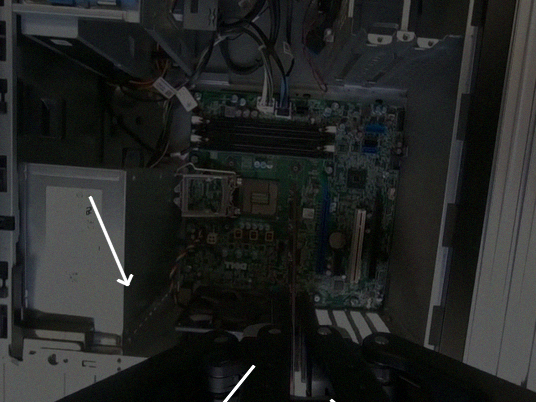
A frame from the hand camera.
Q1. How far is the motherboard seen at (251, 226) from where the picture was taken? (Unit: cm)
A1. 39.2

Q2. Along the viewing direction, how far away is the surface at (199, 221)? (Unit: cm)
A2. 39.2

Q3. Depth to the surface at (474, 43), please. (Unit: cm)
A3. 22.2

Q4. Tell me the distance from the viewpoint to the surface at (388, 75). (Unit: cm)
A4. 32.7

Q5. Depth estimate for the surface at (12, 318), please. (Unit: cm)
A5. 24.9

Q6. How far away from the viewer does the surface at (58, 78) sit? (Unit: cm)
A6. 29.2

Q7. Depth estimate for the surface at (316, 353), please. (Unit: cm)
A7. 10.2

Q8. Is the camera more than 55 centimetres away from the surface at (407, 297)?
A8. no

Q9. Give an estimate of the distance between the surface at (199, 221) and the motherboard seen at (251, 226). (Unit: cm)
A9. 6.2

